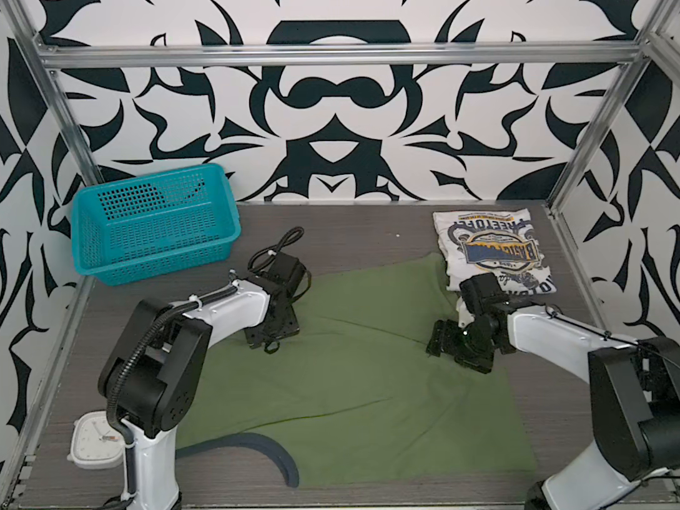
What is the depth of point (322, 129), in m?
1.115
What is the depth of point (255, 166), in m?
1.184
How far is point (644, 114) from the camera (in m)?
1.009
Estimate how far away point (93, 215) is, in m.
1.152
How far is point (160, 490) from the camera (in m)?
0.628
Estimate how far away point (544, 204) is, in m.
1.267
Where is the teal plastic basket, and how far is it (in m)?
(125, 230), 1.183 m
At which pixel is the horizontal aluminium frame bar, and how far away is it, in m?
(435, 54), 0.957 m
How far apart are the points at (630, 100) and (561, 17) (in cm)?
25.3
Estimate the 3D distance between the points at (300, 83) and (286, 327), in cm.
52.5
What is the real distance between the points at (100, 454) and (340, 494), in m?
0.417
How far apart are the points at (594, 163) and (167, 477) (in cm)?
114.0
